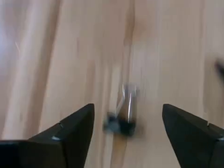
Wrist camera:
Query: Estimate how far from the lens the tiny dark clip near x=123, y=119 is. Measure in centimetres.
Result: About 17.5 cm from the camera.
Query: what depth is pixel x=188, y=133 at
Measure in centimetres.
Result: About 7.4 cm.
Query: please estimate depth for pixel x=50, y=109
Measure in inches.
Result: 7.4 in or so.
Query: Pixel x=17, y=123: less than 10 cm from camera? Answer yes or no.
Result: no
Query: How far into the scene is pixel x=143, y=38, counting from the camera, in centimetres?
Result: Looks like 18.8 cm.
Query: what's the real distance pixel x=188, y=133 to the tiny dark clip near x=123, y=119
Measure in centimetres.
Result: Close to 10.5 cm.
